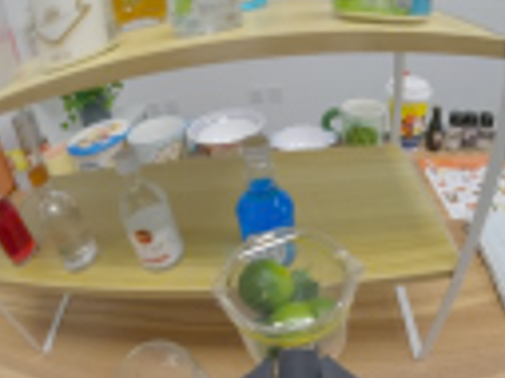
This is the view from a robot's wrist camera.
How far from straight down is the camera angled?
55 degrees.
